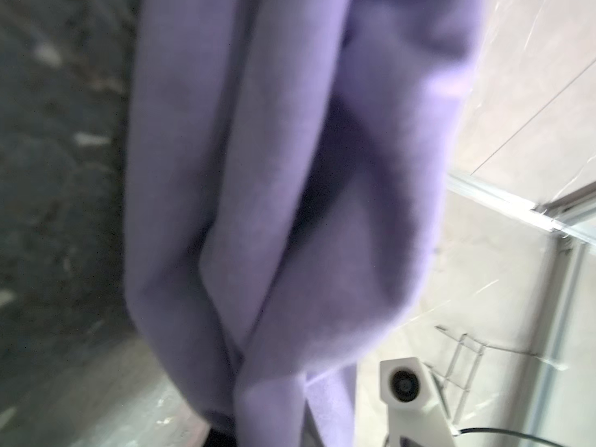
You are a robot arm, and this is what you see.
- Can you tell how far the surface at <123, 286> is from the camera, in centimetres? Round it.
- I'd say 6 centimetres.
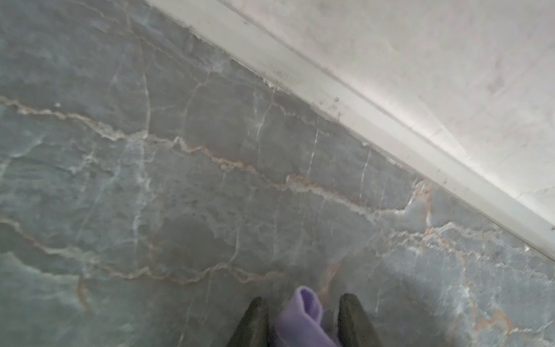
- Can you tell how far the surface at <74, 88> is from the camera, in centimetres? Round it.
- I'd say 9 centimetres.
